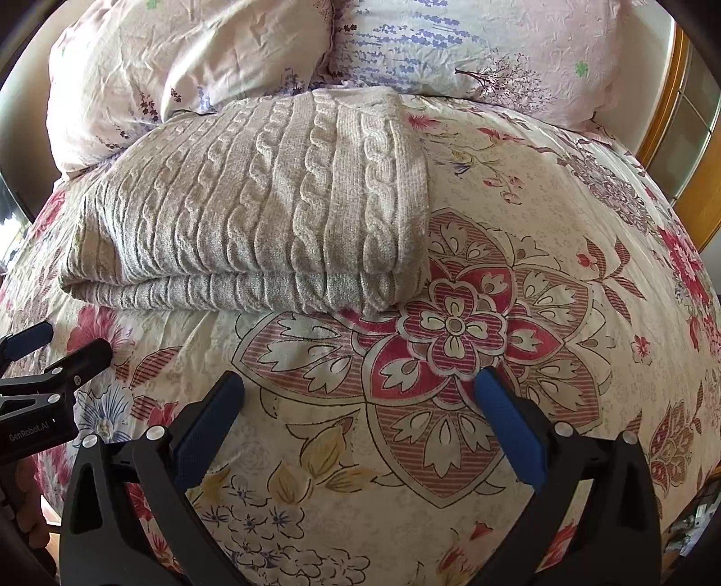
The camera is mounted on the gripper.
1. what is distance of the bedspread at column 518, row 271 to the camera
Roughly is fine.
15 centimeters.
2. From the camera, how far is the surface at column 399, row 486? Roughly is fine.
9 centimeters.
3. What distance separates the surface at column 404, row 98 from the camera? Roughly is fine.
29 centimeters.
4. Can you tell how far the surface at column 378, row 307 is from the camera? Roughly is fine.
12 centimeters.
